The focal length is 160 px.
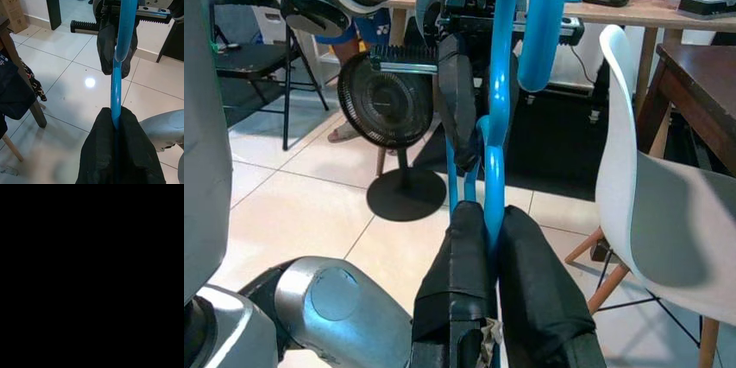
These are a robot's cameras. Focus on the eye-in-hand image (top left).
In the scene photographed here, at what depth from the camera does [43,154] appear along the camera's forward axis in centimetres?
91.4

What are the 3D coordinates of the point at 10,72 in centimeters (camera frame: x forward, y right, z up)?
(44.5, -22.6, 5.5)

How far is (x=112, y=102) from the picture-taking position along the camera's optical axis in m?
0.088

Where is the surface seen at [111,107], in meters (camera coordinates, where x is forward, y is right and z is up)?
(0.087, 0.011, -0.009)

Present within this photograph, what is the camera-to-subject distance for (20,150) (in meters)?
0.918

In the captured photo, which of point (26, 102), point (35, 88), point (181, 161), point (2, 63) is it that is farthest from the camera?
point (35, 88)

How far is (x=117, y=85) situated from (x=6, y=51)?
0.546m

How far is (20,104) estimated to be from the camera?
542 millimetres

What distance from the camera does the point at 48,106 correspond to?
1.100 meters

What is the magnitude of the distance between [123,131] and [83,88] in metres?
1.136

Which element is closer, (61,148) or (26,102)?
(26,102)

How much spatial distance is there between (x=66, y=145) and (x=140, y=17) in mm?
868

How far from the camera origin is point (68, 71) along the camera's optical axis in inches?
51.08

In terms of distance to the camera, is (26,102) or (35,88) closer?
(26,102)

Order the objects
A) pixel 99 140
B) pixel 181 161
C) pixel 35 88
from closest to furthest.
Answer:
pixel 99 140
pixel 181 161
pixel 35 88

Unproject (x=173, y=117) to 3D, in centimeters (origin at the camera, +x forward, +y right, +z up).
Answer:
(38.4, 20.5, -6.5)

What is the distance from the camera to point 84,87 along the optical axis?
120.8 cm

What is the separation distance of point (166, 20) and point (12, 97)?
0.457 meters

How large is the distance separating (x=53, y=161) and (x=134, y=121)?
91.7 centimetres

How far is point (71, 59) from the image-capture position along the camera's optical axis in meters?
1.394

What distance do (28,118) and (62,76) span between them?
0.413m

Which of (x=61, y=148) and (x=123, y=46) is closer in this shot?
(x=123, y=46)

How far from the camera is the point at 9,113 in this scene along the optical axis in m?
0.510
